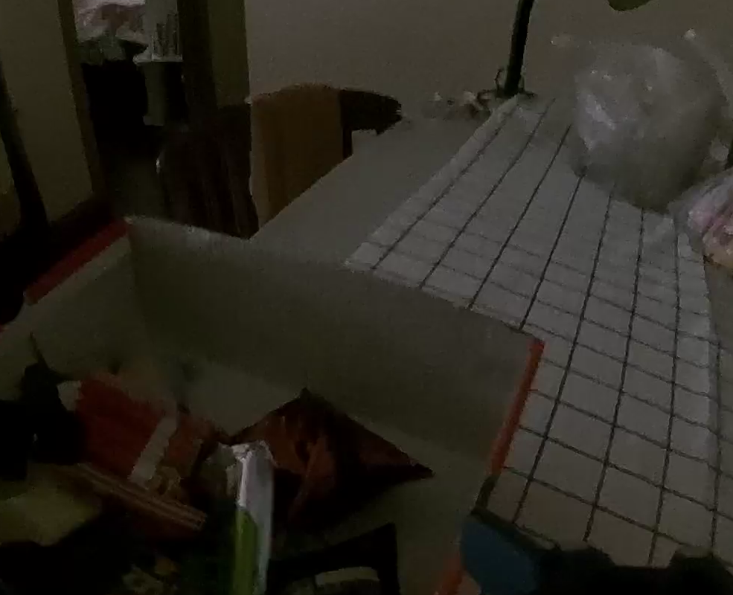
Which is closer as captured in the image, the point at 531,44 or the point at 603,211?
the point at 603,211

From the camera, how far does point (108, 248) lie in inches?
13.33

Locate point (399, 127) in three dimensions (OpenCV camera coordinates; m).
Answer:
(0.055, -0.263, 0.828)

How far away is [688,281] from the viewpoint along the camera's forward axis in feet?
1.761

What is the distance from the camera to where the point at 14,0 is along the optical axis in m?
1.445

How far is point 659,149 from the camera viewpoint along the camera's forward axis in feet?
2.078

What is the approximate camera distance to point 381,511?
300mm

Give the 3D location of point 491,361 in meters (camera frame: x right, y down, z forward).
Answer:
(0.067, 0.033, 0.290)

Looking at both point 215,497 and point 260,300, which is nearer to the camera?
point 215,497

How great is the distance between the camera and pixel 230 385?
0.371 m

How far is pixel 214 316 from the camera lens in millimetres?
363

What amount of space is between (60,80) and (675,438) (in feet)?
7.139

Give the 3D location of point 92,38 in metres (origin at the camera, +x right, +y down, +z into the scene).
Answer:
(-1.684, -1.763, 3.007)

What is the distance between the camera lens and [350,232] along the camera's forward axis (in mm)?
561

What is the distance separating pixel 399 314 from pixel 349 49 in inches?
39.22

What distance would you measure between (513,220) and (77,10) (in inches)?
159.63

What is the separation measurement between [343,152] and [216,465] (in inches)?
28.52

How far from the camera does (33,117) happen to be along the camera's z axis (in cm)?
169.8

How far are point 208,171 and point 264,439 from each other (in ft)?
1.914

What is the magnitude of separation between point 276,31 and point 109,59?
2.415 meters

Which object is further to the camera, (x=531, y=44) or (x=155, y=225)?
(x=531, y=44)

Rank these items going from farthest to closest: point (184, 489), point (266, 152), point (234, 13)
point (234, 13), point (266, 152), point (184, 489)

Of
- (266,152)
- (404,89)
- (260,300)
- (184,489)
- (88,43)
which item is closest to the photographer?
(184,489)
